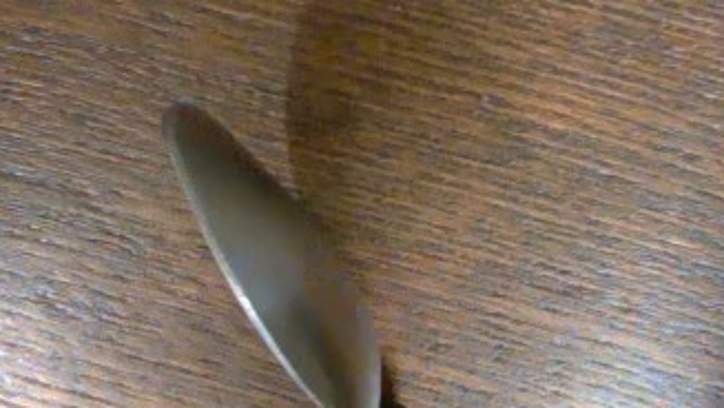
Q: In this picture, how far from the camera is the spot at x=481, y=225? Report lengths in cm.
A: 9.3 cm.
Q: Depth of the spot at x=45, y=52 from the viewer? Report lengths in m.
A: 0.091 m.
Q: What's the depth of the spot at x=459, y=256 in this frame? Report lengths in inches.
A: 3.7 in.
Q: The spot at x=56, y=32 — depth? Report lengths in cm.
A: 9.0 cm.
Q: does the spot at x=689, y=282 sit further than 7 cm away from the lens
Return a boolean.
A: True
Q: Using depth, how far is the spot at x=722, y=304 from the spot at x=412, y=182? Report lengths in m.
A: 0.044 m.
